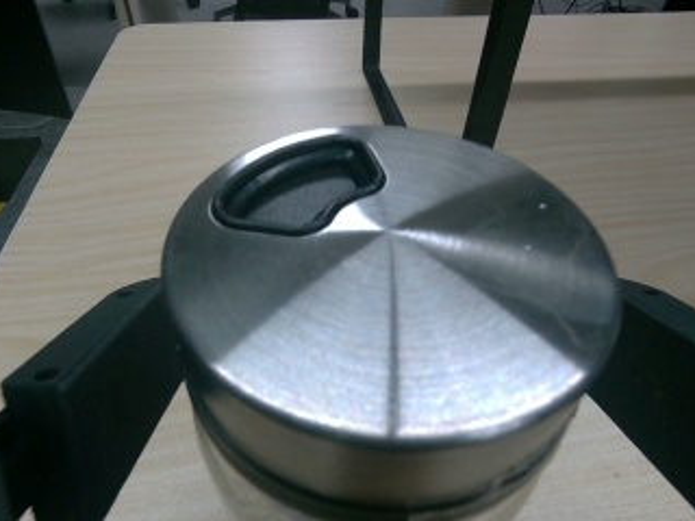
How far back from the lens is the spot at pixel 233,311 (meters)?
0.065 m

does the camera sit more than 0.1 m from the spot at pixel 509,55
yes

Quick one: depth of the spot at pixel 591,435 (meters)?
0.156 m

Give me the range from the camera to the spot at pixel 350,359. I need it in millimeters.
60 mm

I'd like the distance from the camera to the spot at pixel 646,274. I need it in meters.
0.211 m

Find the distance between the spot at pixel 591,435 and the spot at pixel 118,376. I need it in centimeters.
14.9 cm

